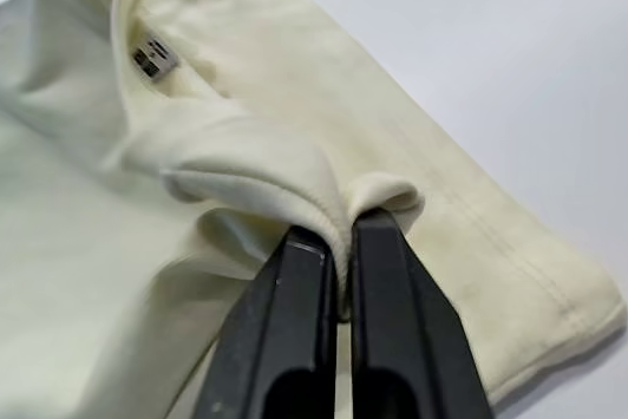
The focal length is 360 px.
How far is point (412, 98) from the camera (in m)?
0.170
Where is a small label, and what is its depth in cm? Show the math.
Location: (150, 58)
Edges: (141, 69), (166, 45)
Apparent span = √((166 - 141)² + (69 - 45)²) = 35 px
Real span ≈ 1.9 cm
Distance = focal length · real span / apparent span = 360 · 1.9 / 35 = 19.5 cm
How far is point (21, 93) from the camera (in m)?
0.189
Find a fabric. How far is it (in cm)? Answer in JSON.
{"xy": [254, 167], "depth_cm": 7.7}
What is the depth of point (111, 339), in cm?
12.8
